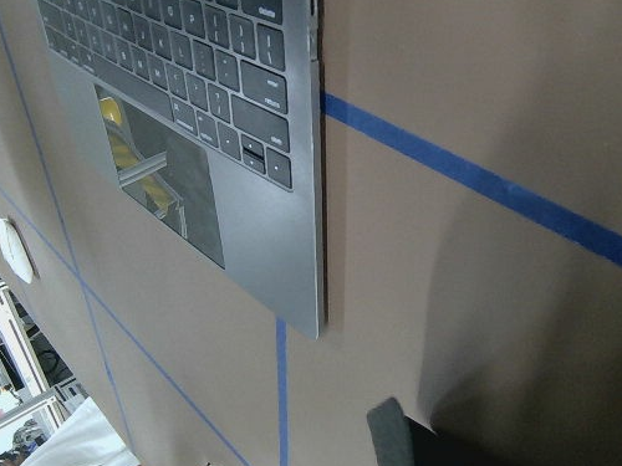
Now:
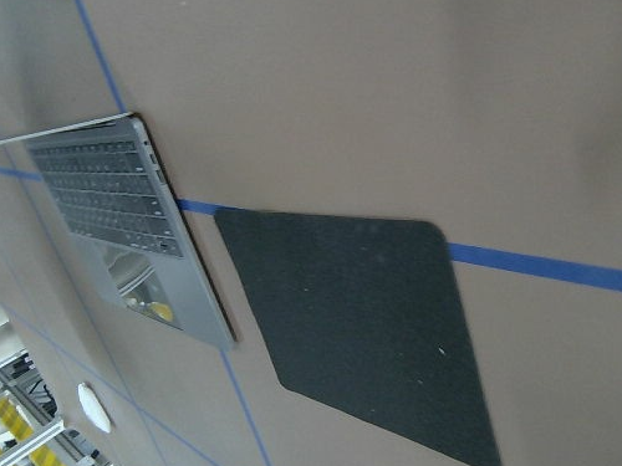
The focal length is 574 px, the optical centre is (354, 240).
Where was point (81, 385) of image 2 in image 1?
[3, 220]
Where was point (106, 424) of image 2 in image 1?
[28, 274]
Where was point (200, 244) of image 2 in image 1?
[337, 182]
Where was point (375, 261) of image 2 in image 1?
out of view
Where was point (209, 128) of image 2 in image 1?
[540, 1]
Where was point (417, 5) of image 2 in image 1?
out of view
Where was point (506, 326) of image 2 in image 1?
out of view
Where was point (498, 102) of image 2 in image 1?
out of view
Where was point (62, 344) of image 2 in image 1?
out of view
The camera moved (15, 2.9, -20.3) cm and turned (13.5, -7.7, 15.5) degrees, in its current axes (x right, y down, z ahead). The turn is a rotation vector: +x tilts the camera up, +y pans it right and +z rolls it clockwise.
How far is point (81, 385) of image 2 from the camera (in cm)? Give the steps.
In image 1: (3, 220)
Lens distortion: small
Corrected for the turn = (3, 220) rotated by (-13.5, 7.7, -15.5) degrees = (115, 435)
Disparity in y = 435 − 385 = 50 px
Pixels from centre = 435 − 240 = 195 px
Depth = (focal length × move down − pixels from centre × move ahead) ÷ disparity = (574 × 2.9 − 195 × (-20.3)) ÷ 50 = (1664.6 − (-3958.5)) ÷ 50 = 5623.1 ÷ 50 = 112.5 cm
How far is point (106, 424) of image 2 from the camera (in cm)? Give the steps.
In image 1: (28, 274)
Lens distortion: small
Corrected for the turn = (28, 274) rotated by (-13.5, 7.7, -15.5) degrees = (146, 483)
Disparity in y = 483 − 424 = 59 px
Pixels from centre = 483 − 240 = 243 px
Depth = (focal length × move down − pixels from centre × move ahead) ÷ disparity = (574 × 2.9 − 243 × (-20.3)) ÷ 59 = (1664.6 − (-4932.9)) ÷ 59 = 6597.5 ÷ 59 = 111.8 cm
